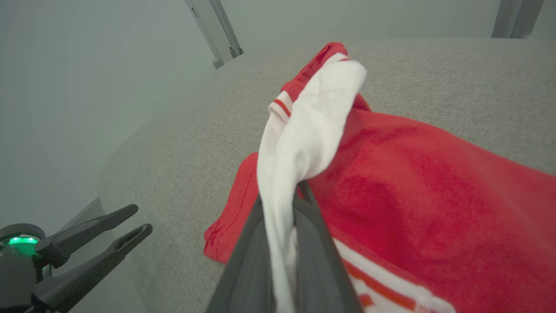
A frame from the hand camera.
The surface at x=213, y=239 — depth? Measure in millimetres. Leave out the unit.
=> 176
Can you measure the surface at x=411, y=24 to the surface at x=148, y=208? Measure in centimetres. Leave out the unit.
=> 71
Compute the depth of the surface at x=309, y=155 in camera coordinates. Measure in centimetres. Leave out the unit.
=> 9
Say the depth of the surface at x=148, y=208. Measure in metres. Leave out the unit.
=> 0.26
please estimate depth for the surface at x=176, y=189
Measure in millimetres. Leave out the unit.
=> 258
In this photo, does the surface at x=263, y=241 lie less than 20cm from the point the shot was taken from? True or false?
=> True.
